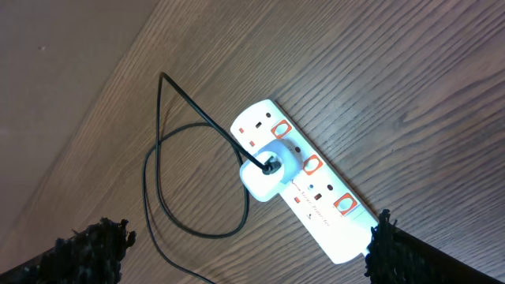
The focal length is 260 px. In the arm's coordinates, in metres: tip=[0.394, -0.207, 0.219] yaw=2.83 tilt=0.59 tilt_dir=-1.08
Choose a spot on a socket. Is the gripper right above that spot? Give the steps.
Socket: at (316, 197)
Spot straight below the gripper: (335, 164)
Gap right in the image ≈ -0.017 m
Gap up in the image ≈ -0.035 m
Image right, in the arm's axes = (cos(yaw), sin(yaw)) = (cos(2.83), sin(2.83)) = (-0.952, 0.307)
Image up, in the arm's axes = (-sin(yaw), cos(yaw)) = (-0.307, -0.952)
Move = gap right × image right + gap up × image up = -0.017 × (-0.952, 0.307) + (-0.035) × (-0.307, -0.952) = (0.027, 0.028) m
New position = tip + move = (0.394, -0.207) + (0.027, 0.028) = (0.421, -0.179) m
Distance to move = √(0.027² + 0.028²) = 0.039 m
Lined up (within 0.02 m)? 0.039 ≥ 0.02, so no
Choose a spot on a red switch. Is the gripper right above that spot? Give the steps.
Red switch: at (312, 166)
Spot straight below the gripper: (335, 164)
Gap right in the image ≈ -0.023 m
Gap up in the image ≈ 0.000 m
Image right, in the arm's axes = (cos(yaw), sin(yaw)) = (cos(2.83), sin(2.83)) = (-0.952, 0.307)
Image up, in the arm's axes = (-sin(yaw), cos(yaw)) = (-0.307, -0.952)
Move = gap right × image right + gap up × image up = -0.023 × (-0.952, 0.307) + 0.000 × (-0.307, -0.952) = (0.022, -0.007) m
New position = tip + move = (0.394, -0.207) + (0.022, -0.007) = (0.416, -0.214) m
Distance to move = √(0.022² + (-0.007)²) = 0.023 m
Lined up (within 0.02 m)? 0.023 ≥ 0.02, so no
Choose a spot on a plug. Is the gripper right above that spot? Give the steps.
Plug: at (264, 172)
Spot straight below the gripper: (335, 164)
Gap right in the image ≈ -0.057 m
Gap up in the image ≈ -0.002 m
Image right, in the arm's axes = (cos(yaw), sin(yaw)) = (cos(2.83), sin(2.83)) = (-0.952, 0.307)
Image up, in the arm's axes = (-sin(yaw), cos(yaw)) = (-0.307, -0.952)
Move = gap right × image right + gap up × image up = -0.057 × (-0.952, 0.307) + (-0.002) × (-0.307, -0.952) = (0.055, -0.016) m
New position = tip + move = (0.394, -0.207) + (0.055, -0.016) = (0.449, -0.223) m
Distance to move = √(0.055² + (-0.016)²) = 0.057 m
Lined up (within 0.02 m)? 0.057 ≥ 0.02, so no
